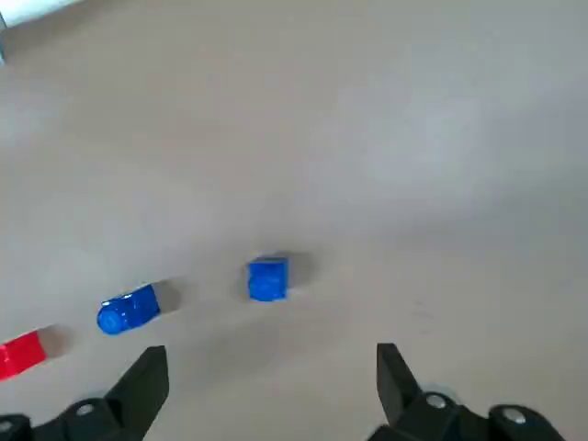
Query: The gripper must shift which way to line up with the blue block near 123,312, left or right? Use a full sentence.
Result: With respect to the fingers, the blue block near 123,312 is located on the left.
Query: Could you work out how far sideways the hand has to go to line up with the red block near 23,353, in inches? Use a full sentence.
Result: The left-right offset of the red block near 23,353 with respect to the end effector is 10.6 inches to the left.
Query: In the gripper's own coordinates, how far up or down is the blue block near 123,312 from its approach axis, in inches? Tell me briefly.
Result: It's 1.8 inches down in the gripper's frame.
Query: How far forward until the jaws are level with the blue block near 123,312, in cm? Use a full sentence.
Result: The along-axis distance from the fingertips to the blue block near 123,312 works out to 15.5 centimetres.
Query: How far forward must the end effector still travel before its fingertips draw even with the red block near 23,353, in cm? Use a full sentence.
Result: Counting only the direction the gripper points, the red block near 23,353 is ahead of the jaw tips by 19.2 centimetres.
